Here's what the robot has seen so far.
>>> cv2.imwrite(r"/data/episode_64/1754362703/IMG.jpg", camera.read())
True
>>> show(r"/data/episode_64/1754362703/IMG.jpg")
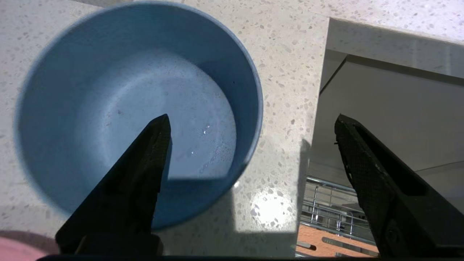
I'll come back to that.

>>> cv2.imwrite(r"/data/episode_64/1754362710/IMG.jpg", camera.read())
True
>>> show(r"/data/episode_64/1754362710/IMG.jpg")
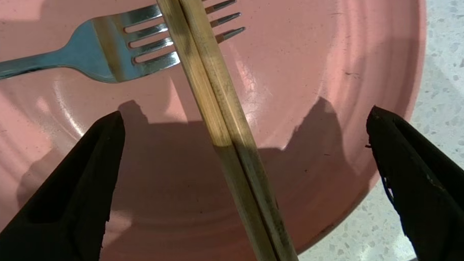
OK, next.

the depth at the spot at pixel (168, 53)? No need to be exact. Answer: 0.14 metres.
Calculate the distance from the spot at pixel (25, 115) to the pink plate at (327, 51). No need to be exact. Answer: 0.13 metres.
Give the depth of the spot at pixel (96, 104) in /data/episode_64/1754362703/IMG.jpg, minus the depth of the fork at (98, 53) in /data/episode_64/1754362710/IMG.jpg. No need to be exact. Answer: 0.03 metres.
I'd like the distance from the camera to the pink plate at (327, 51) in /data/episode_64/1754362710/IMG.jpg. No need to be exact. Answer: 0.15 metres.
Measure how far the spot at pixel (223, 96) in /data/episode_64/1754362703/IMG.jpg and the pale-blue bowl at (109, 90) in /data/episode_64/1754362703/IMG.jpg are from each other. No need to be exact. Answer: 0.08 metres.
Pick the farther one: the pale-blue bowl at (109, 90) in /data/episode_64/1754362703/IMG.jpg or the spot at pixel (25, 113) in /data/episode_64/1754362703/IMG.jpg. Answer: The pale-blue bowl at (109, 90) in /data/episode_64/1754362703/IMG.jpg.
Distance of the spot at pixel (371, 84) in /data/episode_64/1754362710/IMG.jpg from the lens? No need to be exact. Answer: 0.15 metres.
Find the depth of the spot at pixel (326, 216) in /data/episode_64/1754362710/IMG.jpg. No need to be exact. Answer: 0.14 metres.
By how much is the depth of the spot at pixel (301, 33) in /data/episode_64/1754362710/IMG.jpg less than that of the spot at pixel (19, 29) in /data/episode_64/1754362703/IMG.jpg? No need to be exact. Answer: 0.04 metres.
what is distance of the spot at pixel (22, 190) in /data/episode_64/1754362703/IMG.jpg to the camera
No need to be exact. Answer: 0.16 metres.
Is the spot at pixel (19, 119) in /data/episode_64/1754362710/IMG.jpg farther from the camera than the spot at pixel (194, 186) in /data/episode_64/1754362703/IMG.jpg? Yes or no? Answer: No.
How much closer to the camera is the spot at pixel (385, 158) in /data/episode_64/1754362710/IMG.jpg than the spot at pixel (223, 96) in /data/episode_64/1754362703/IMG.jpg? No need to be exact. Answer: 0.06 metres.
